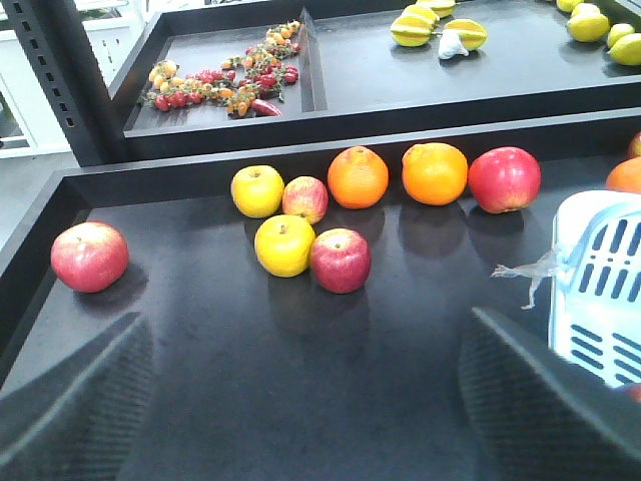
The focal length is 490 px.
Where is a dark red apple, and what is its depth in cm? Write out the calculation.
Location: (90, 253)
Opposite edges: (74, 225), (105, 287)
Size in pixels = sqrt((105 - 74)^2 + (287 - 225)^2) = 69 px
True size ≈ 9.0 cm
Distance = focal length * true size / size in pixels = 490 * 9.0 / 69 = 63.9 cm
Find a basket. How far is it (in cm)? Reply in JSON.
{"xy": [595, 313], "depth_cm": 55.9}
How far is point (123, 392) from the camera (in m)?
0.090
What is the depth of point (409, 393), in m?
0.512
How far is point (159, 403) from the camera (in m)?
0.509
